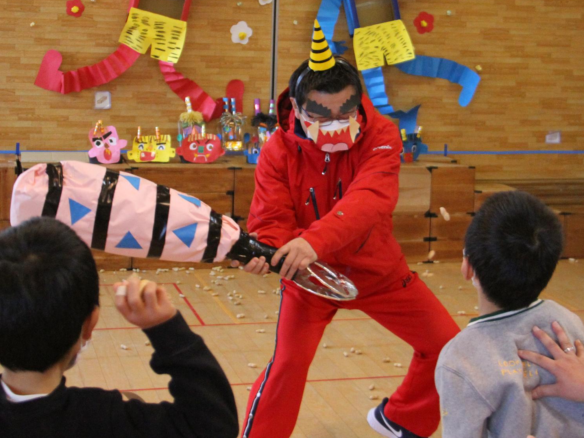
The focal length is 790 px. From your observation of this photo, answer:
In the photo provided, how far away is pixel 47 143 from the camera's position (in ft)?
19.2

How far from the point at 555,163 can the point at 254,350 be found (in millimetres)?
3943

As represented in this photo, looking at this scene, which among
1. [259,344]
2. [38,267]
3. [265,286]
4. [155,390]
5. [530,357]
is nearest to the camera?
[38,267]

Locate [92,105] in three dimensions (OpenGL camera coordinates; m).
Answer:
(-1.50, 0.85, -5.88)

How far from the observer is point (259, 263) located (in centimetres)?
218

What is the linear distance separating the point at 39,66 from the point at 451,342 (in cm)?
477

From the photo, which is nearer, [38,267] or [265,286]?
[38,267]

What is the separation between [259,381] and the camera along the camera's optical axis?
8.26 feet

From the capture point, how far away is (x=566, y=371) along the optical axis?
1657mm

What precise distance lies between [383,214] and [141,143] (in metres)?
3.46

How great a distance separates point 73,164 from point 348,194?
985 mm

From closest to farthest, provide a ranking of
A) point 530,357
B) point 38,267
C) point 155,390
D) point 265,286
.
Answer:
point 38,267 < point 530,357 < point 155,390 < point 265,286

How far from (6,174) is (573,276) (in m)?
3.98

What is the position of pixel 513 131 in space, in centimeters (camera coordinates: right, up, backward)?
(190, 75, -675)

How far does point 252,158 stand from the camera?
19.4ft

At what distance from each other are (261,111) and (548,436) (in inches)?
188

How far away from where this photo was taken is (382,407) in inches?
119

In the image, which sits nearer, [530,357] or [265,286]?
[530,357]

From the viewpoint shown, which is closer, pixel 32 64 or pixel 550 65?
pixel 32 64

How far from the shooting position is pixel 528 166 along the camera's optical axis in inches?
268

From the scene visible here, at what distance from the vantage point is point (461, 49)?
21.4 feet

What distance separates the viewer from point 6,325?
1191mm

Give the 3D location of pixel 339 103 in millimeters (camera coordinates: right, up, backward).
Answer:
(155, 376, -2558)
